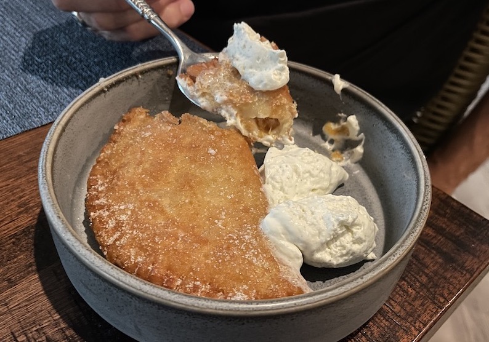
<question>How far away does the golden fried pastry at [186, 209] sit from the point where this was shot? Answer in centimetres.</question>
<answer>33.1 cm</answer>
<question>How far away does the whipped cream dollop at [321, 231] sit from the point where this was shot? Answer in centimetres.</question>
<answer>32.4 cm</answer>
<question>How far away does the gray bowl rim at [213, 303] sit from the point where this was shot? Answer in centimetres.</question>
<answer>27.1 cm</answer>
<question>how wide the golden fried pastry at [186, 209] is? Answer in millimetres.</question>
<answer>87 mm</answer>
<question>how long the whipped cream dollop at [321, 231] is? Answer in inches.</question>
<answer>2.2 in</answer>
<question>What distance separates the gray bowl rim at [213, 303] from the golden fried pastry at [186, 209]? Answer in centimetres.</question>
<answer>7.1 cm</answer>
